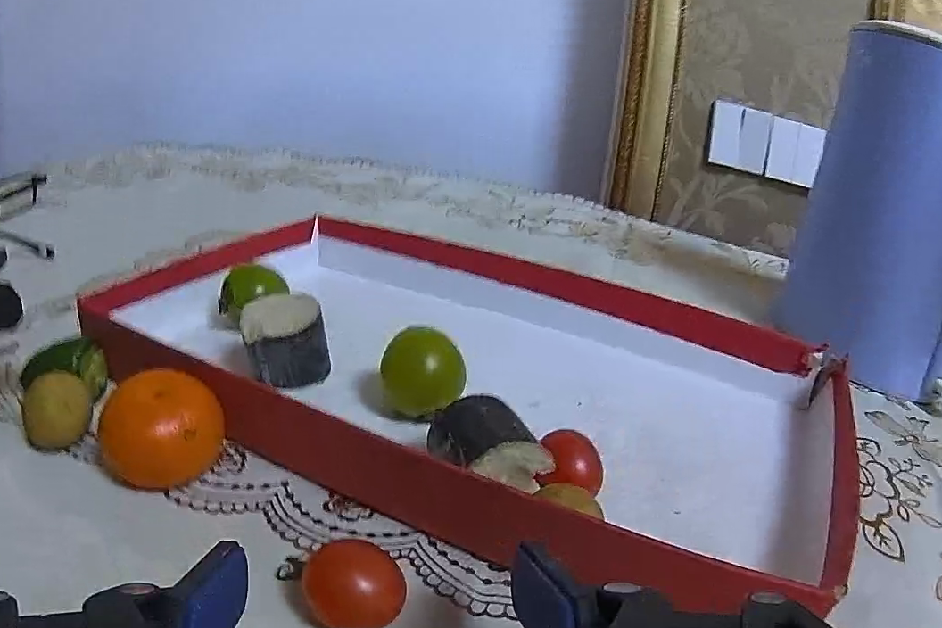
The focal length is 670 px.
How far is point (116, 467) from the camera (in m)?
0.219
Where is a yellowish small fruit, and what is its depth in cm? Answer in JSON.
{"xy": [58, 399], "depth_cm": 23.4}
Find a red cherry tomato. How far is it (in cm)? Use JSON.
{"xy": [355, 588], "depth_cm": 16.8}
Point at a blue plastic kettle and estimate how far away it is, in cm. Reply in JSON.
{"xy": [886, 282], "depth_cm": 31.5}
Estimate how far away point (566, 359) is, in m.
0.327
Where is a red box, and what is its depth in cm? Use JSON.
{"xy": [742, 375], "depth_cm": 30.6}
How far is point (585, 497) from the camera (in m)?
0.195
